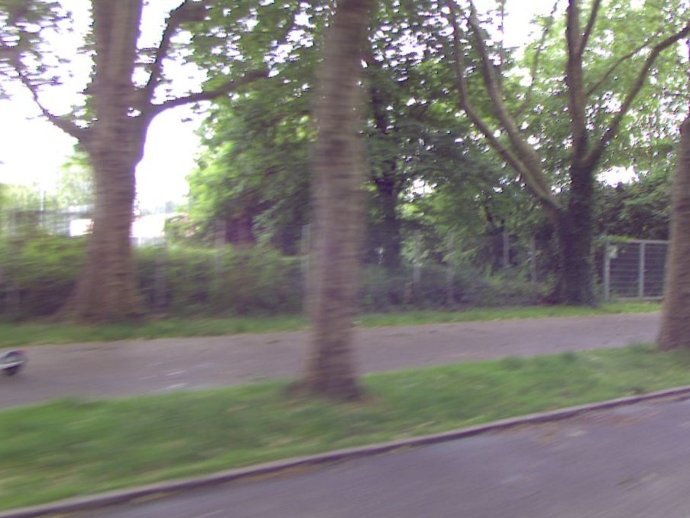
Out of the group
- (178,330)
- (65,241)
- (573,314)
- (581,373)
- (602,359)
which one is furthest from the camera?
(573,314)

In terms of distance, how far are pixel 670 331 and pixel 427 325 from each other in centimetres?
490

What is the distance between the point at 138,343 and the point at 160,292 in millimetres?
5177

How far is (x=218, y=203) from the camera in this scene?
2779cm

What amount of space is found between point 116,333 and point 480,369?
6.11m

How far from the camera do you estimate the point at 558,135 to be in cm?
3370

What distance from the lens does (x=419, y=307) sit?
19.2 metres

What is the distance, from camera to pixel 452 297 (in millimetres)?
20663

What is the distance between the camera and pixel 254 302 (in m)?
17.6

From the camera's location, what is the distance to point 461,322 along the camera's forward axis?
53.7ft

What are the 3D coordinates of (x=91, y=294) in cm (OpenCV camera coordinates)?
(-442, 60, 1352)

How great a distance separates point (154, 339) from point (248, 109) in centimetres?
1318

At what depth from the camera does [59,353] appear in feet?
35.3

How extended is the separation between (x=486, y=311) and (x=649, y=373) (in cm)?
905

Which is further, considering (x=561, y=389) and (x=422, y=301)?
(x=422, y=301)

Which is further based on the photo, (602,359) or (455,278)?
(455,278)

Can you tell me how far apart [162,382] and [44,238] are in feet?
20.7

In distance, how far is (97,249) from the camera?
44.3ft

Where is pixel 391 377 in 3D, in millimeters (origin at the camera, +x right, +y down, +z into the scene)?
(584, 1416, 9371)

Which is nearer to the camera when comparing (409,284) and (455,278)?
(409,284)

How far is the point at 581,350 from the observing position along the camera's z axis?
12.1 m

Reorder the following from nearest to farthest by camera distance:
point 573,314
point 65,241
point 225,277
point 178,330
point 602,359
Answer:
point 602,359 → point 178,330 → point 65,241 → point 225,277 → point 573,314

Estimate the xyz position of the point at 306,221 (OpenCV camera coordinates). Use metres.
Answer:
(-1.25, -1.21, 25.61)
